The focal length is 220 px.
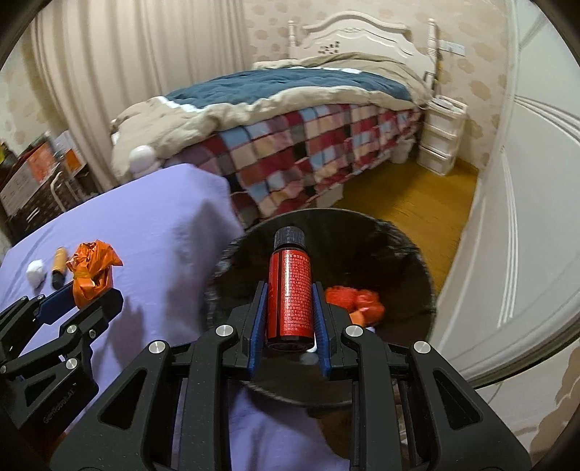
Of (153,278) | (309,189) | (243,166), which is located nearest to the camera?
(153,278)

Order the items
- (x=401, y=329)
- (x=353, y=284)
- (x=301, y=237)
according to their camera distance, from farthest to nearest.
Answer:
(x=353, y=284)
(x=401, y=329)
(x=301, y=237)

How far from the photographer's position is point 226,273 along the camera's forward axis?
26.8 cm

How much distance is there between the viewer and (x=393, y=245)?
0.931 feet

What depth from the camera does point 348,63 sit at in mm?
1292

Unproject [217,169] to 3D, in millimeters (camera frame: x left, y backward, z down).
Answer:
(175, -501, -156)

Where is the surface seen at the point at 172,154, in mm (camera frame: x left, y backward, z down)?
(252, -408, -170)

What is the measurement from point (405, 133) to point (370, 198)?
523 millimetres

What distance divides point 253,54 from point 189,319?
8.825 ft

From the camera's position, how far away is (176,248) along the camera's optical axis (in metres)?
0.207

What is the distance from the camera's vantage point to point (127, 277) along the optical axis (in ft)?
0.576

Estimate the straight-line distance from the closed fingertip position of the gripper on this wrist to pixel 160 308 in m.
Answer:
0.113

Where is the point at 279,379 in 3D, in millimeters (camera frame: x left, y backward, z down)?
(12, -196, 150)

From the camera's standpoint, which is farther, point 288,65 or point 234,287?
point 288,65

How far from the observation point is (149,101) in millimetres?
875

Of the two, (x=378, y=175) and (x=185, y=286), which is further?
(x=378, y=175)

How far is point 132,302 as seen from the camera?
15.5cm

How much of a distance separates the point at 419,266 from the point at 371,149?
88.6 cm

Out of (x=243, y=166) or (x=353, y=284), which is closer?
(x=353, y=284)

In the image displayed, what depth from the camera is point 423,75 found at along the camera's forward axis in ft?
3.906

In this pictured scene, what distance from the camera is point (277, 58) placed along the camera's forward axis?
77.97 inches

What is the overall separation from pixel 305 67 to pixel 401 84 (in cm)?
86.7

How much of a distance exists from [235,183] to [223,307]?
0.383m

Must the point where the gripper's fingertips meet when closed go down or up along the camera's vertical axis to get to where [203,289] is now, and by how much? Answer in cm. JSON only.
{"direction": "down", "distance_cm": 2.8}

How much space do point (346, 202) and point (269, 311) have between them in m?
1.177

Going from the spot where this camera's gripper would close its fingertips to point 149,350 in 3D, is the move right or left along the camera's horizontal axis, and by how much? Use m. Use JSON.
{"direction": "left", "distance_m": 0.050}

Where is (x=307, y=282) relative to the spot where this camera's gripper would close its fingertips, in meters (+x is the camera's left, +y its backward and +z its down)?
(-0.008, 0.016, -0.012)
